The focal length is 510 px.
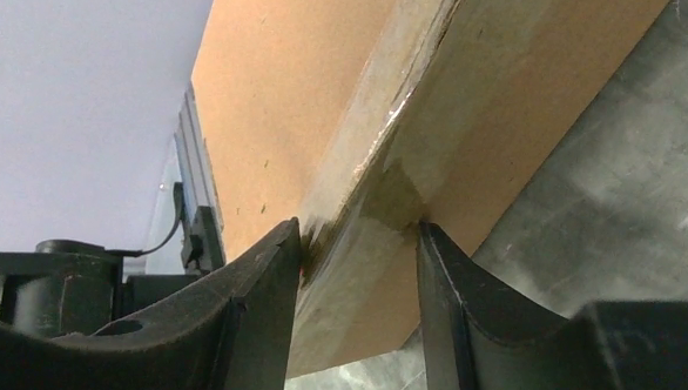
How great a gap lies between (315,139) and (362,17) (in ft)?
0.126

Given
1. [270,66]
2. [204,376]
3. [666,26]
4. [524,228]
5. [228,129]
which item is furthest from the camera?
[228,129]

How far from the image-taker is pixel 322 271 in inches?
5.45

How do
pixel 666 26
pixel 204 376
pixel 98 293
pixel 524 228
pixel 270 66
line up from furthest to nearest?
1. pixel 98 293
2. pixel 270 66
3. pixel 524 228
4. pixel 666 26
5. pixel 204 376

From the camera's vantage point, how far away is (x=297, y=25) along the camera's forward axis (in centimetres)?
17.0

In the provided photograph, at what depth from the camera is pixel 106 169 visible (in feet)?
2.107

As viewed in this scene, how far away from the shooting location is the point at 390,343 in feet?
0.626

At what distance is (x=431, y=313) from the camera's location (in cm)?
10.6

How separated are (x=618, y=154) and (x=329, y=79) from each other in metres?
0.082

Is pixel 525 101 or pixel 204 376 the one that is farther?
pixel 525 101

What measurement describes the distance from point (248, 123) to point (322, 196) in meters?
0.077

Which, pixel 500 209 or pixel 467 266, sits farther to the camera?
pixel 500 209

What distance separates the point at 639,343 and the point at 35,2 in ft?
1.955

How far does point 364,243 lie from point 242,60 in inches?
4.63

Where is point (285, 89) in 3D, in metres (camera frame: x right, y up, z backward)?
(-0.020, 0.036, -0.175)

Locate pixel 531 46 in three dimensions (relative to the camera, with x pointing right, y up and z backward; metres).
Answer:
(0.043, 0.034, -0.112)

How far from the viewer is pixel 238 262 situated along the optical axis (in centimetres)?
11.0

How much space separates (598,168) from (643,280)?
0.104 ft

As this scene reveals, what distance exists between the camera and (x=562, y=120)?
0.138m

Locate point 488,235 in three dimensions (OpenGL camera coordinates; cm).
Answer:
(4.9, -1.4, -16.9)

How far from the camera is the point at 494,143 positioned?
132 mm

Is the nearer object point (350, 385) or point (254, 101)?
point (254, 101)

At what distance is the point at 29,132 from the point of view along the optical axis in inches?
22.81
